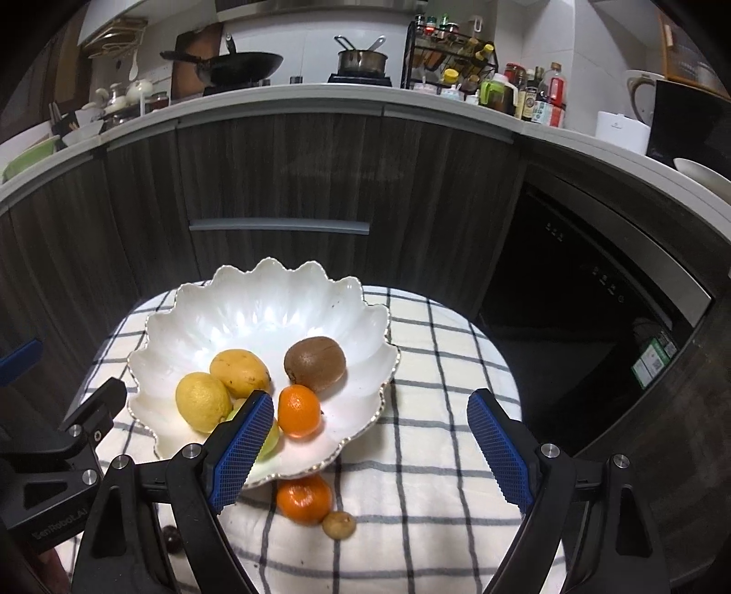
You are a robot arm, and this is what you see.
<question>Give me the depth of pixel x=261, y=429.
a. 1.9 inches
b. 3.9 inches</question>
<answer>b</answer>
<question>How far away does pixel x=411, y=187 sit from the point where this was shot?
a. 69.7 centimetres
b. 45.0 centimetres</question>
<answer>a</answer>
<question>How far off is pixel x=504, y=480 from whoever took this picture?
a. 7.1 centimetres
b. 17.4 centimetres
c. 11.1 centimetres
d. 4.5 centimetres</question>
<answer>a</answer>
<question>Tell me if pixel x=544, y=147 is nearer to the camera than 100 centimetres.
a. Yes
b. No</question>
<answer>a</answer>
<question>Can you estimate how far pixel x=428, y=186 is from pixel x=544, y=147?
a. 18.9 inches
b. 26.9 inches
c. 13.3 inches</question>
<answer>c</answer>
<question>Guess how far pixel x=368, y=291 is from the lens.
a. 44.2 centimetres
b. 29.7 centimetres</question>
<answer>a</answer>
